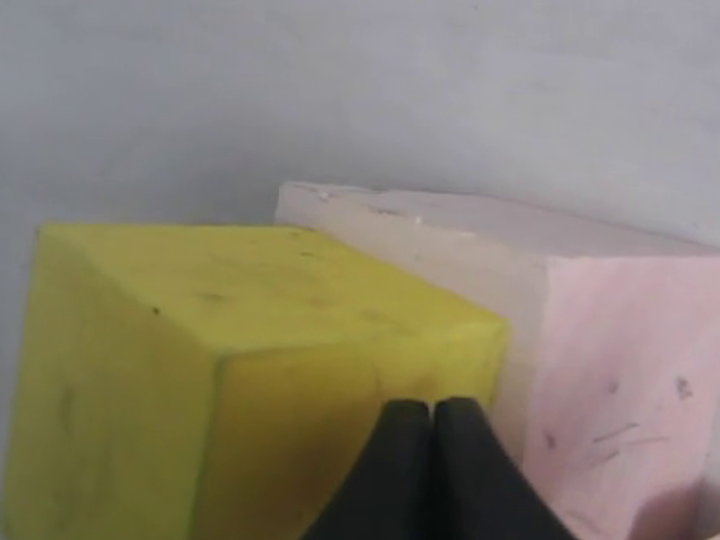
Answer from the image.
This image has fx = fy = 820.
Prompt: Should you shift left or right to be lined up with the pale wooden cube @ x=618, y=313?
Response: right

